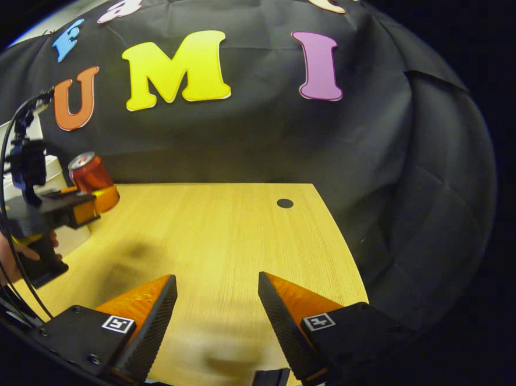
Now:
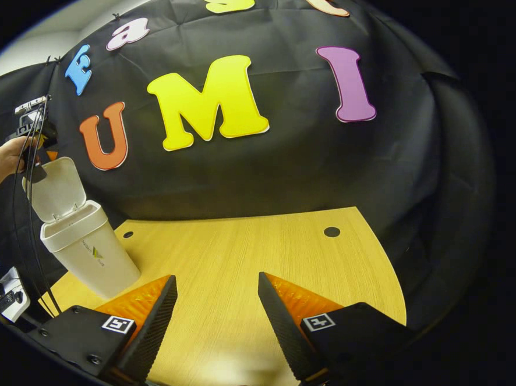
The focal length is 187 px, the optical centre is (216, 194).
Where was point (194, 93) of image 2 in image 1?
[165, 60]
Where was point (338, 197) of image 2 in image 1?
[294, 172]
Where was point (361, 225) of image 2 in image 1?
[317, 203]
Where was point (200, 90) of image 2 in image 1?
[170, 57]
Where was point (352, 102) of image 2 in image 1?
[318, 82]
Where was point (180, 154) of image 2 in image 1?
[141, 116]
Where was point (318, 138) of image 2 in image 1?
[279, 110]
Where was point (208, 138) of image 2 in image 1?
[170, 100]
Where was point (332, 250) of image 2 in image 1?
[284, 222]
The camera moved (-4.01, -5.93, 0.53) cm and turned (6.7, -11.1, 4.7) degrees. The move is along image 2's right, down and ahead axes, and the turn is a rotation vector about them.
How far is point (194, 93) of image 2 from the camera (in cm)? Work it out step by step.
In image 1: (165, 60)
Lens distortion: too large to triangulate
Depth ≈ 49.2 cm
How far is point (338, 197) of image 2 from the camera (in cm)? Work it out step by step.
In image 1: (294, 172)
Lens distortion: too large to triangulate
Depth ≈ 56.2 cm
